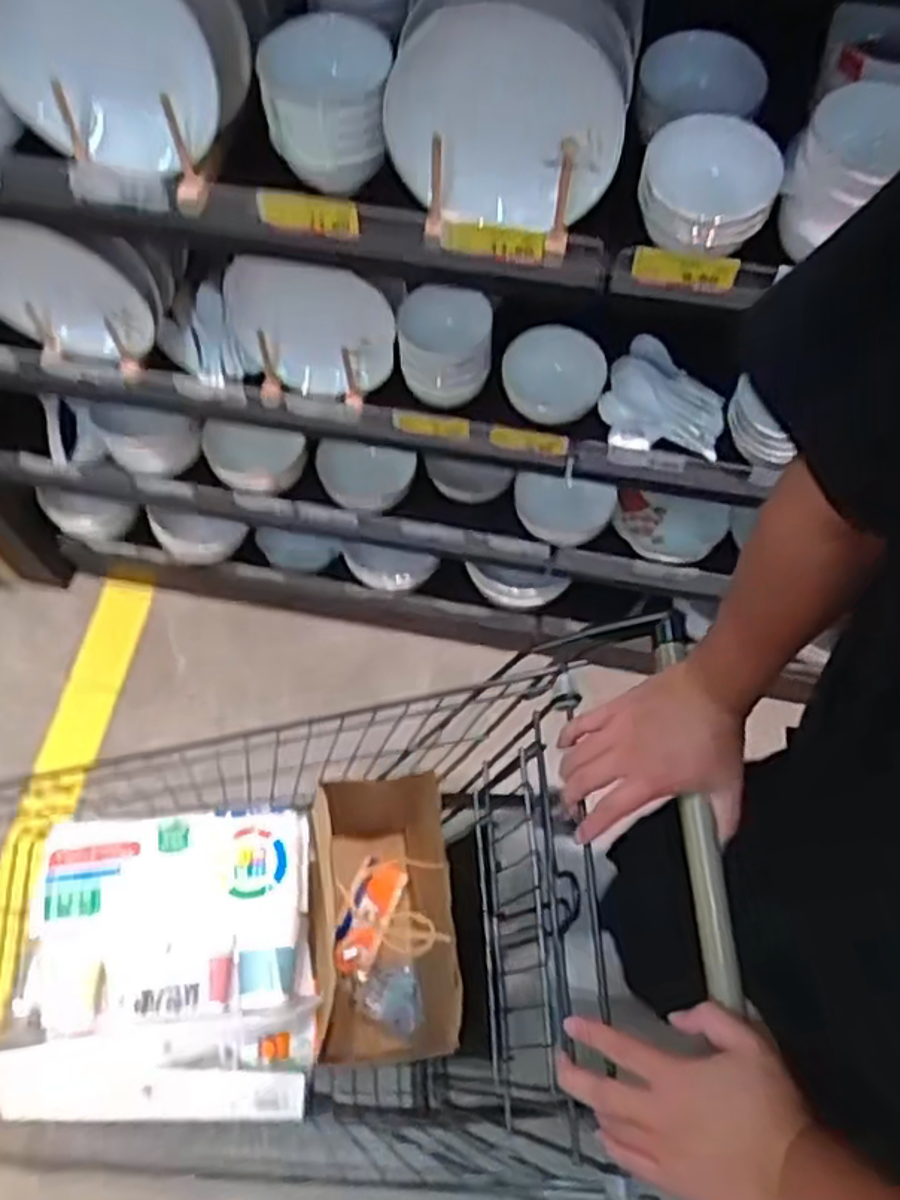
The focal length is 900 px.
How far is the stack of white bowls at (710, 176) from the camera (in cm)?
82.7
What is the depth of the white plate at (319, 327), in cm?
107.0
